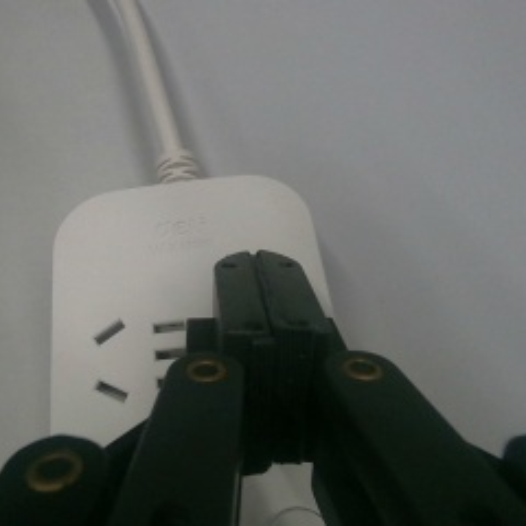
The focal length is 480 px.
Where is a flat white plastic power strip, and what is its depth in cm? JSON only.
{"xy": [176, 253], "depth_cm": 12.0}
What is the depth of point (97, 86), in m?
0.185
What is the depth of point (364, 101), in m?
0.176
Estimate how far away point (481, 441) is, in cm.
12.8
